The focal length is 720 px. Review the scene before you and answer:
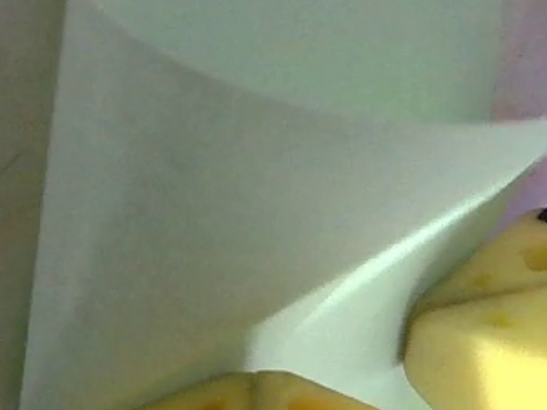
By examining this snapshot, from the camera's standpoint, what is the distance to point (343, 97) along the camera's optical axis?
3.68 inches

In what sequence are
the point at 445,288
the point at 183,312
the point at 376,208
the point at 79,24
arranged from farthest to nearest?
the point at 445,288, the point at 376,208, the point at 183,312, the point at 79,24

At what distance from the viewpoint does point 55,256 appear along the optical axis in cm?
6.5

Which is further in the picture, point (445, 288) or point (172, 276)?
point (445, 288)

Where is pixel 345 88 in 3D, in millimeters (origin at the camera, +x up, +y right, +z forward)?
(15, 9, 93)

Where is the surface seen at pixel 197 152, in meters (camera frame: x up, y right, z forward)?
(0.006, -0.008, 0.074)

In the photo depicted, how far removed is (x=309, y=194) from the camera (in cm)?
9.2

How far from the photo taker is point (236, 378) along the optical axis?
8.9 cm

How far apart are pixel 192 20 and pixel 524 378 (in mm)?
80

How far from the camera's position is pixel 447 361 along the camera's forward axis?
0.13 m

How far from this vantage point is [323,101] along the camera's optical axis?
3.55 inches

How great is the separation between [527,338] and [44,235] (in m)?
0.08

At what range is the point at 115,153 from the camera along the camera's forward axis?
66 mm

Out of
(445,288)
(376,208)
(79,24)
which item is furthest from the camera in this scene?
(445,288)

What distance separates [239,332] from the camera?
0.09 m

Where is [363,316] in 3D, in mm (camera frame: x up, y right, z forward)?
(-17, 14, 116)

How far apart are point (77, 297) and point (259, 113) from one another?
28 mm

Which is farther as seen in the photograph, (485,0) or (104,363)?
(485,0)

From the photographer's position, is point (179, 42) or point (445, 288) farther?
point (445, 288)

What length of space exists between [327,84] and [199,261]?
28mm

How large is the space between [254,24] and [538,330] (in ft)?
0.24

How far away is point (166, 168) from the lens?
2.82 inches

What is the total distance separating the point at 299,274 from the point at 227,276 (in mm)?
15
